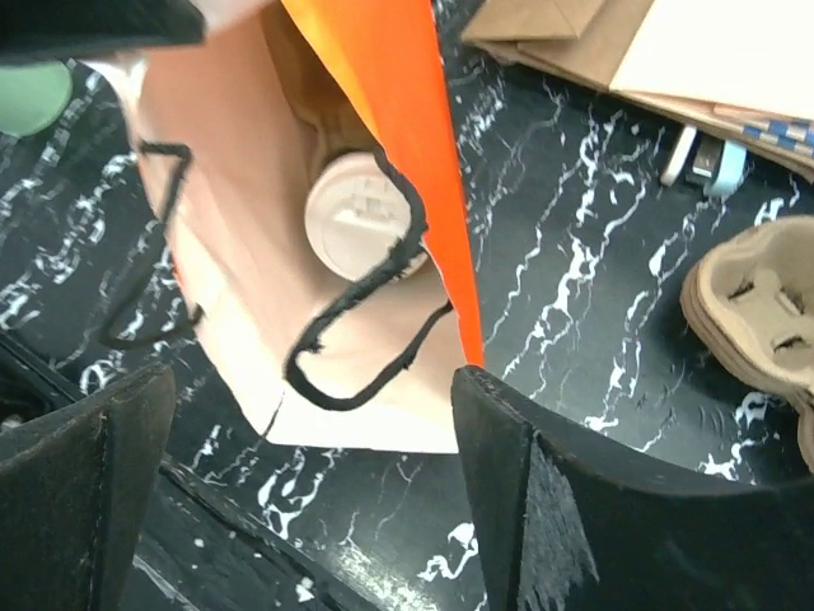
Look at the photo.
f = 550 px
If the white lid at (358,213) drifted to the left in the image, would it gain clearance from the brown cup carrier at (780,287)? Yes
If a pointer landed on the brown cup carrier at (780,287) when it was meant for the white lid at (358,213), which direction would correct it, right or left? Left
